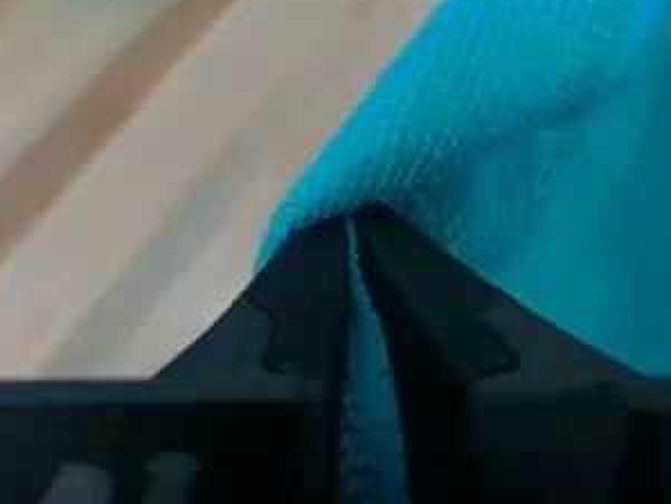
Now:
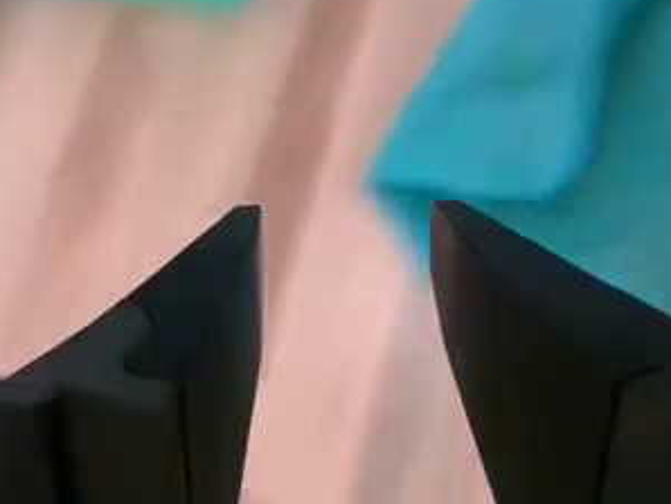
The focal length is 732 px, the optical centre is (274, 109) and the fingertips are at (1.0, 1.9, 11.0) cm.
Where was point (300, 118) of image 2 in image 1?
[110, 98]
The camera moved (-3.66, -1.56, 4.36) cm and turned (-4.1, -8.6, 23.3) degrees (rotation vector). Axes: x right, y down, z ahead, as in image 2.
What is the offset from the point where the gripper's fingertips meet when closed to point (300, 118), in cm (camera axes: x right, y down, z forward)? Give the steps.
In image 1: (110, 98)
Lens distortion: small
With the camera's turn undone = (110, 98) rotated by (4.1, 8.6, -23.3) degrees = (218, 90)
Shift in x = 218 - 300 = -82 px
Pixels from centre = 218 - 274 = -56 px
Depth = (focal length * move right - pixels from centre * move ahead) / shift = (732 * (-3.66) - (-56) * 4.36) / (-82) = (-2679.12 - (-244.16)) / (-82) = -2434.96 / (-82) = 29.7 cm
Right of the camera = (x - centre x) * depth / focal length = (300 - 274) * 29.7 / 732 = 1.1 cm
Down from the camera = (y - centre y) * depth / focal length = (118 - 109) * 29.7 / 732 = 0.4 cm
From the fingertips = (right, down, depth) - fingertips = (1.1, 0.4, 29.7) - (1.0, 1.9, 11.0) = (0.1, -1.5, 18.7) cm
Between the fingers? no
